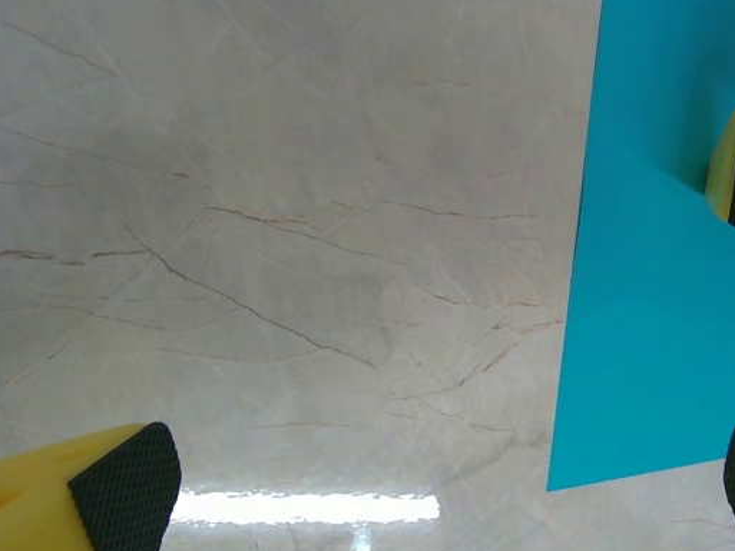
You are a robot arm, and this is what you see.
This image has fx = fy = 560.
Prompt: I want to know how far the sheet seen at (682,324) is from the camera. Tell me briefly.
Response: Close to 0.200 metres.

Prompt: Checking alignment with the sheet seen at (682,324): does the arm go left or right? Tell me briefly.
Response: I'm going with right.

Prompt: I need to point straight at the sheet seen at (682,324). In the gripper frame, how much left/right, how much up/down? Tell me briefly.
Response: Go 0.085 metres to the right and 0.043 metres down.

